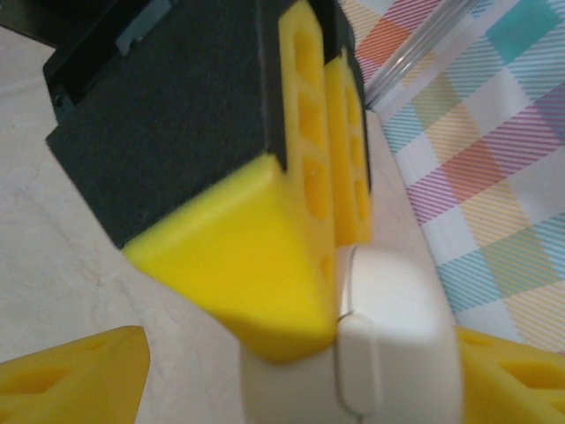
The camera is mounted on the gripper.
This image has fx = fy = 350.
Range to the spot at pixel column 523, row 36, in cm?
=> 57.3 cm
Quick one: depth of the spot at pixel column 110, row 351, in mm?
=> 76 mm
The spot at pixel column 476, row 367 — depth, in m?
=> 0.069 m
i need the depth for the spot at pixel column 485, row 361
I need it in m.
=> 0.068 m
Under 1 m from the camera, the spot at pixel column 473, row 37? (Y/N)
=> Y
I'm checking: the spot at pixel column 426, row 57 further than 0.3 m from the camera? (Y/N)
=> Y
